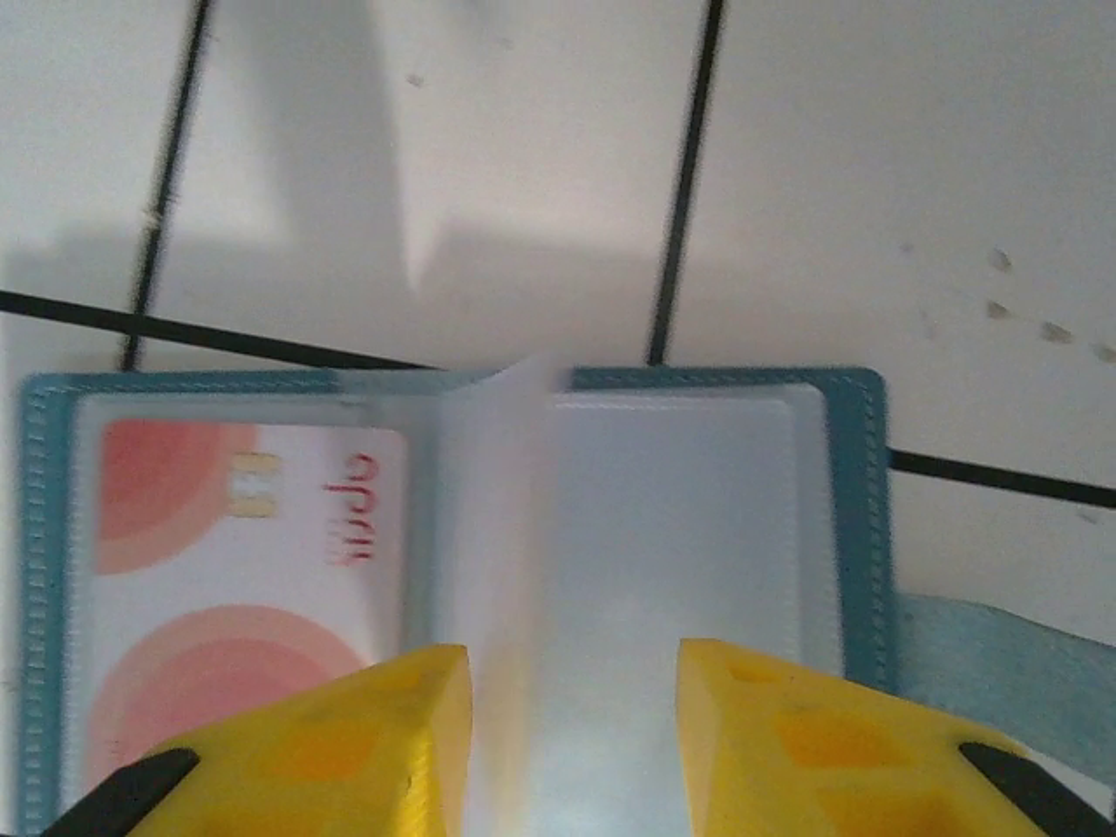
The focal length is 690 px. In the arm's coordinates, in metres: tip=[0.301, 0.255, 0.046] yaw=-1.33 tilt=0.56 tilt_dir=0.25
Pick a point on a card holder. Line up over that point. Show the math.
Card holder: pixel (858, 523)
Going straight down, the gripper lands at: (573, 637)
Offset right in the image ≈ 0.052 m
Offset up in the image ≈ 0.018 m
Image right, in the arm's axes = (cos(yaw), sin(yaw)) = (cos(-1.33), sin(-1.33)) = (0.238, -0.971)
Image up, in the arm's axes = (-sin(yaw), cos(yaw)) = (0.971, 0.238)
Move = offset right × image right + offset up × image up = 0.052 × (0.238, -0.971) + 0.018 × (0.971, 0.238) = (0.030, -0.046) m
New position = tip + move = (0.301, 0.255) + (0.030, -0.046) = (0.331, 0.209) m
Length of the move = √(0.030² + (-0.046)²) = 0.055 m
Lined up before moving (within 0.02 m)? 0.055 ≥ 0.02, so no
